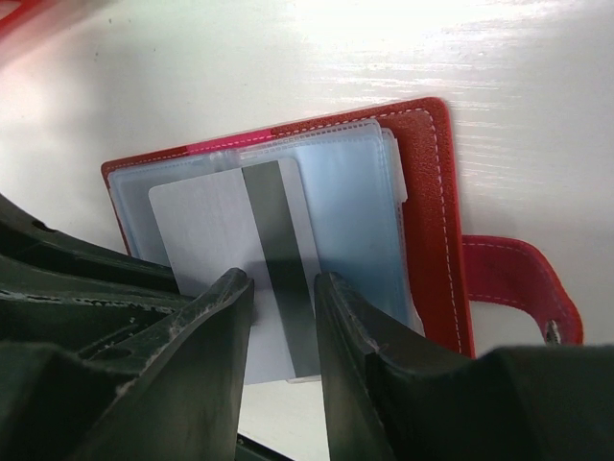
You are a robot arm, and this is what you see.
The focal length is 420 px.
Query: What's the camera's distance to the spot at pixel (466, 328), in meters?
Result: Roughly 0.13m
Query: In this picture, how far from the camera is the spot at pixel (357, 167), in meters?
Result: Roughly 0.13m
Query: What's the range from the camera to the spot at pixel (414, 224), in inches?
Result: Roughly 5in
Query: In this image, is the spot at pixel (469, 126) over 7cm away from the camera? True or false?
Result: True
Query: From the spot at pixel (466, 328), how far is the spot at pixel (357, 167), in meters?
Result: Roughly 0.06m
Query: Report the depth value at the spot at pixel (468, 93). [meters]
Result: Roughly 0.11m
